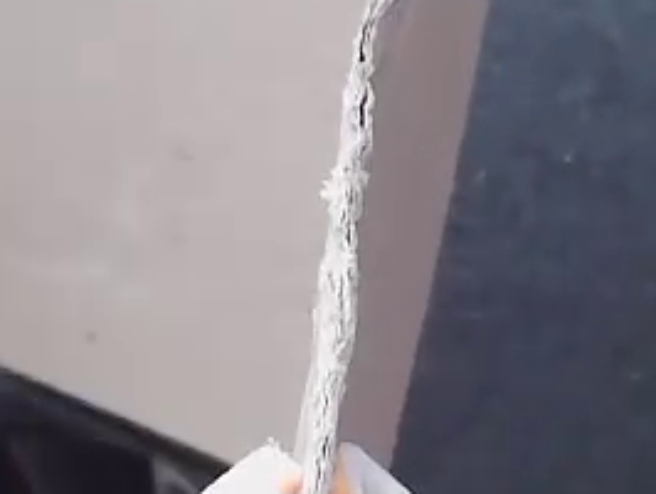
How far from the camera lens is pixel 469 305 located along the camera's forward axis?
11.94 inches

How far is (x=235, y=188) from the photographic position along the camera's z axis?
0.684ft

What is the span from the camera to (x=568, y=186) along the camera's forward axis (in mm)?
306

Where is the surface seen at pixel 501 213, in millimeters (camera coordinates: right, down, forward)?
(39, -8, 307)

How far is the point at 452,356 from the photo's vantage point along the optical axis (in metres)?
0.301

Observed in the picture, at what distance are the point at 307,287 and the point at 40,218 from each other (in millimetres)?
46

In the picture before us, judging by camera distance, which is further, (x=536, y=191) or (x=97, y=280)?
(x=536, y=191)

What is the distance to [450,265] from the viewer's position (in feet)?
1.005

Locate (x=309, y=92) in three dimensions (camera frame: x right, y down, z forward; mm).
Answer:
(-3, -23, 204)

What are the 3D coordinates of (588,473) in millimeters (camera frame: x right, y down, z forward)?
(57, 49, 290)

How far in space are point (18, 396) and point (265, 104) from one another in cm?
10.4

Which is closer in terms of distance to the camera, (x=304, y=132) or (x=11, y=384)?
(x=304, y=132)

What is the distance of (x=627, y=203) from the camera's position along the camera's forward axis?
11.91 inches

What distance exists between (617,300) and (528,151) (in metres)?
0.040

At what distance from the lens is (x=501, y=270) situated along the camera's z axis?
0.304m

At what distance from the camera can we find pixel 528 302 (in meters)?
0.301

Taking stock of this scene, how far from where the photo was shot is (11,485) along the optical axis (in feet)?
0.913

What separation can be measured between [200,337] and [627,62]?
0.146m

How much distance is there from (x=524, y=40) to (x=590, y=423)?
0.091 meters

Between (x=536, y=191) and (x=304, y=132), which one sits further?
(x=536, y=191)
